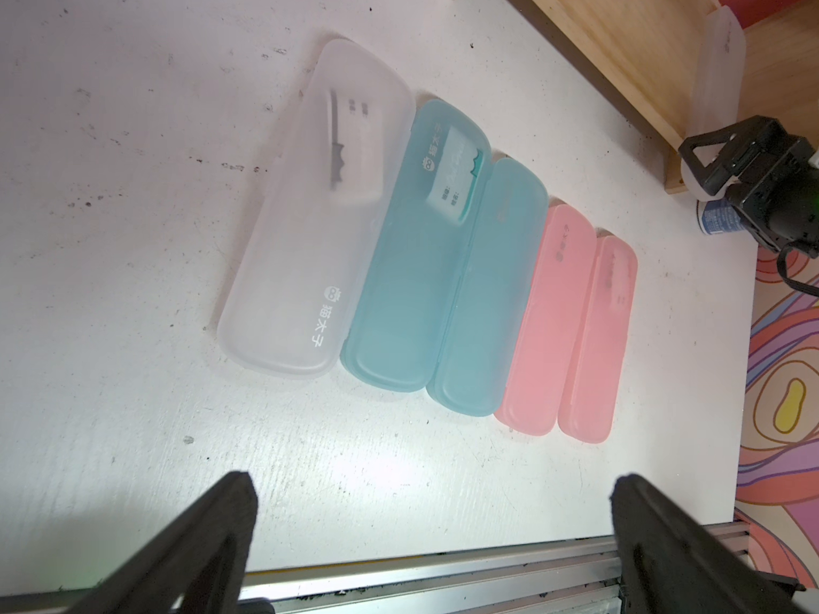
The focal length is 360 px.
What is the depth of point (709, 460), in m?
0.57
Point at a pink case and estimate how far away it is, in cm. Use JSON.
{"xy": [542, 358], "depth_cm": 36.1}
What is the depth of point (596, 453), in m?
0.42
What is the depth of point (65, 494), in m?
0.18
